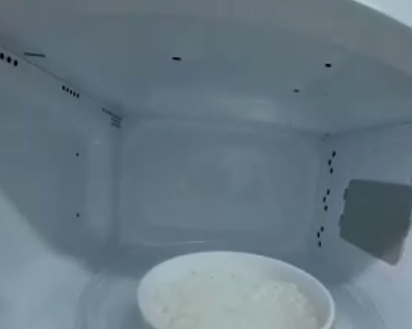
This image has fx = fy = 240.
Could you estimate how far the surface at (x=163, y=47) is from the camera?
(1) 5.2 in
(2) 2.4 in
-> 1
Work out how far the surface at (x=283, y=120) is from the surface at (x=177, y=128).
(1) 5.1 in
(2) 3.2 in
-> 1
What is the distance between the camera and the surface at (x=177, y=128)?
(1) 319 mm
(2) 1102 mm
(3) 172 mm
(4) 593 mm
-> 1
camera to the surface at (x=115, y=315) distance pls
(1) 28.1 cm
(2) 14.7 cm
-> 2
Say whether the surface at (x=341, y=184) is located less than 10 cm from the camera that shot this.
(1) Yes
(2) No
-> 2
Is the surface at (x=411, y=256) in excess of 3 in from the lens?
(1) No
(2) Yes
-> 2
